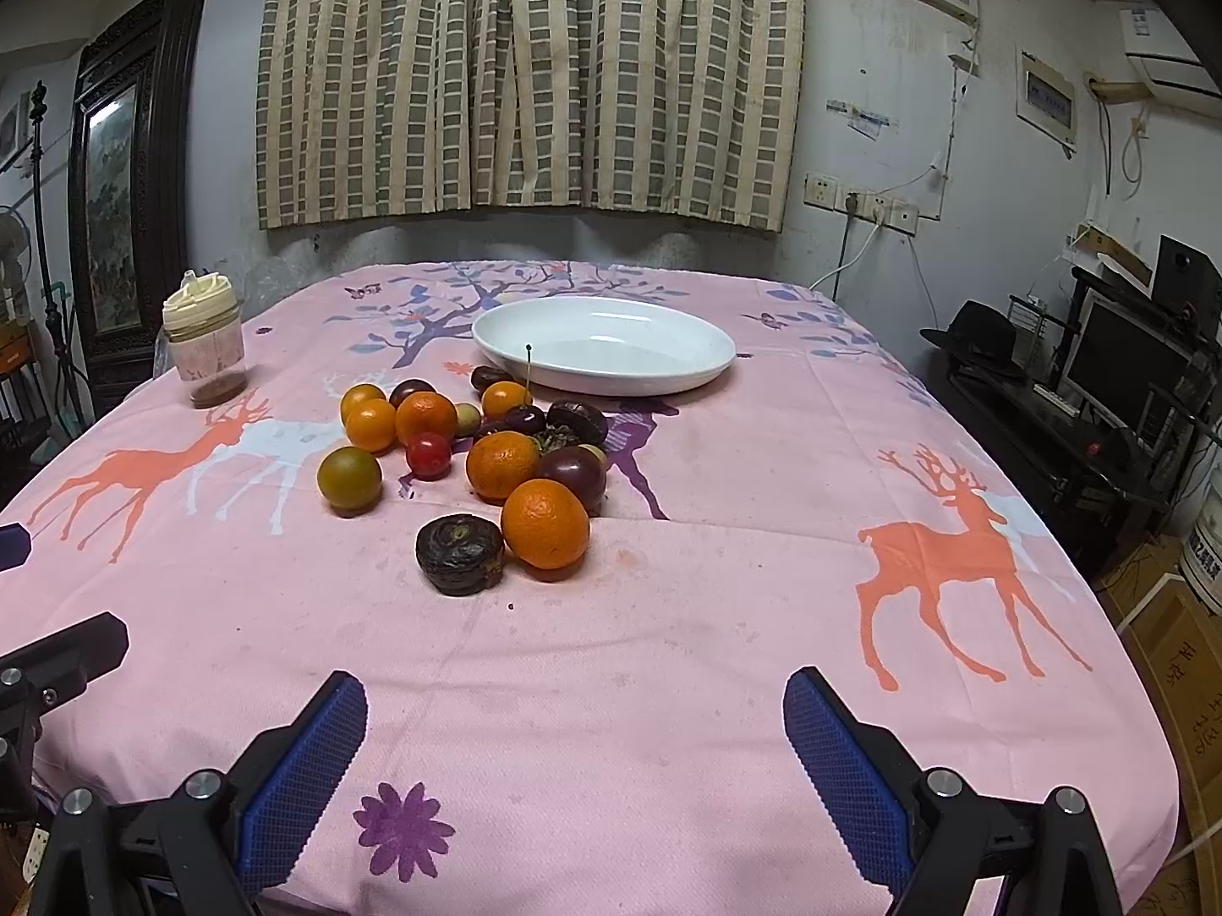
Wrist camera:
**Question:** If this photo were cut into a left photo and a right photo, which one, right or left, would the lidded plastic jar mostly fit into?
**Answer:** left

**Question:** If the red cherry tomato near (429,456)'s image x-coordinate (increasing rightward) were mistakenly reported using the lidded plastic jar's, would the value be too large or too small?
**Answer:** too small

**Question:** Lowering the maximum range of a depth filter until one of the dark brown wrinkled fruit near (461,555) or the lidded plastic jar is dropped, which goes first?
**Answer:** the lidded plastic jar

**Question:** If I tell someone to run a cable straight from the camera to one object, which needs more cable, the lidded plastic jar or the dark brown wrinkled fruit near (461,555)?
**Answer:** the lidded plastic jar

